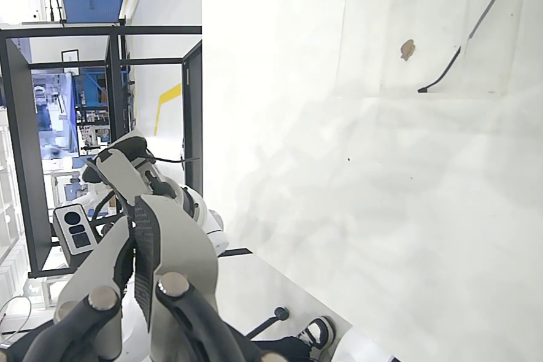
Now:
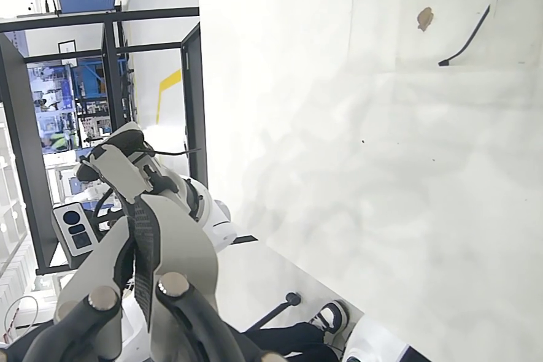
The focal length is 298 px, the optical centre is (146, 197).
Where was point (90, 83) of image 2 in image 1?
[91, 92]
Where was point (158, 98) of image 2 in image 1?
[157, 110]
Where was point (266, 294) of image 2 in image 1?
[256, 307]
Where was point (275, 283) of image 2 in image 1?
[265, 296]
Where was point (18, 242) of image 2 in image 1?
[9, 246]
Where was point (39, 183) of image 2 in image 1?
[36, 186]
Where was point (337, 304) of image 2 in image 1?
[324, 320]
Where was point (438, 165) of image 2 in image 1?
[415, 183]
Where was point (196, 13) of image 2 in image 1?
[198, 31]
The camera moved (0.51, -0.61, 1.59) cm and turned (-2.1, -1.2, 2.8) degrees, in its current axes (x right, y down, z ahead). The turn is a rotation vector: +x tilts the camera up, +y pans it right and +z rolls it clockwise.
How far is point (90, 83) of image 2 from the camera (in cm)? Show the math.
Match in image 1: (91, 92)
Lens distortion: small
With the camera's turn undone = (91, 92) rotated by (2.1, 1.2, -2.8) degrees = (91, 83)
Disparity in x = 91 - 90 = 1 px, too small to triangulate
Depth by eye ≈ 413.0 cm
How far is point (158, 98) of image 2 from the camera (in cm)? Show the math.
Match in image 1: (157, 110)
Lens distortion: small
With the camera's turn undone = (157, 110) rotated by (2.1, 1.2, -2.8) degrees = (159, 97)
Disparity in x = 159 - 158 = 1 px, too small to triangulate
Depth by eye ≈ 338.0 cm
